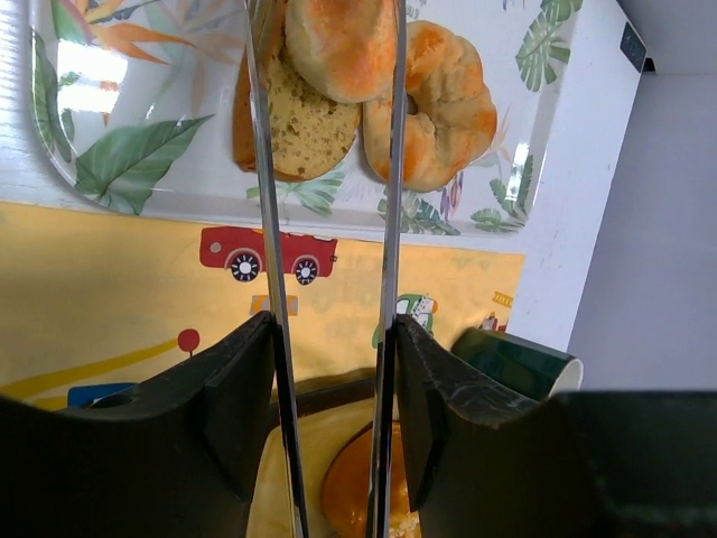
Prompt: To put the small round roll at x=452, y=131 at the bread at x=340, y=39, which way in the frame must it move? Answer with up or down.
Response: up

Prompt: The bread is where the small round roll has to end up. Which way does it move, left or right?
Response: left

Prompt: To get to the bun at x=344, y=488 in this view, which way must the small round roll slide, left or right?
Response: left

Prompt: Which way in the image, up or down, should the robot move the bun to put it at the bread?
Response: up

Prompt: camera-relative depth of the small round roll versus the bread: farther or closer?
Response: farther

